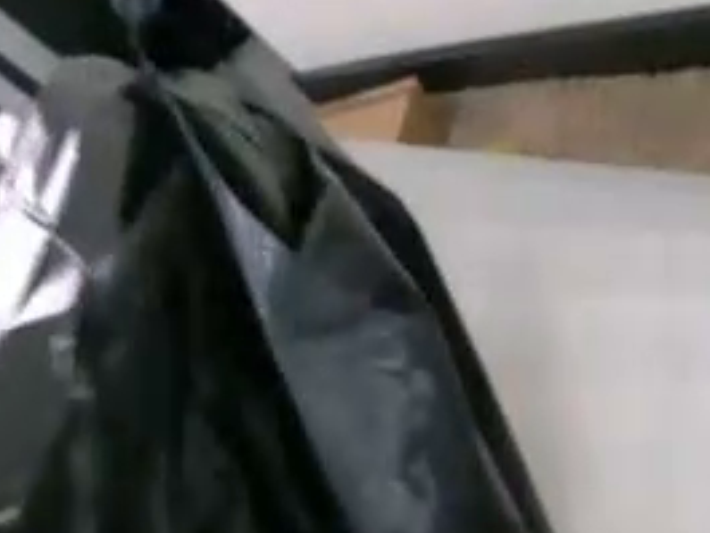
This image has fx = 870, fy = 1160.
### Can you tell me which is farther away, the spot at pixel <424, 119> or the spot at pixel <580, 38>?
the spot at pixel <424, 119>

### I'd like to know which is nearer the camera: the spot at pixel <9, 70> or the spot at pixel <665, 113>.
the spot at pixel <665, 113>

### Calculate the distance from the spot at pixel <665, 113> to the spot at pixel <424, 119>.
roughly 263 mm

